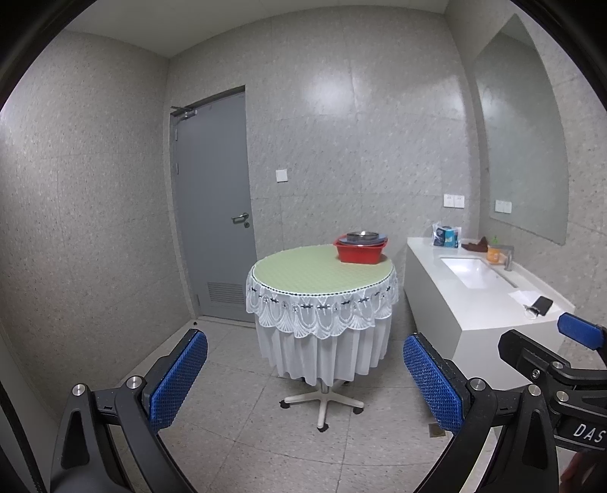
Question: From the camera, how far is the sink at (472, 271)?
Answer: 1.13 m

Question: How far from the camera would you say the spot at (477, 226) is?
Answer: 1.40 m

Question: Distance of the white counter at (482, 300) from the lens?
Answer: 0.66 m

Question: Tell which is farther away: the spot at (298, 71) or the grey door at (216, 205).
Answer: the grey door at (216, 205)

